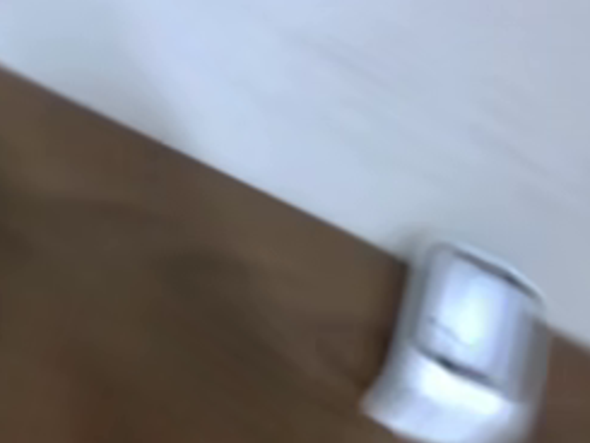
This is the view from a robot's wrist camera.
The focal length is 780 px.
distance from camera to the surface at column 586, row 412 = 628 mm
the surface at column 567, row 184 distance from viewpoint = 546 mm
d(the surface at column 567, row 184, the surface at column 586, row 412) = 207 mm
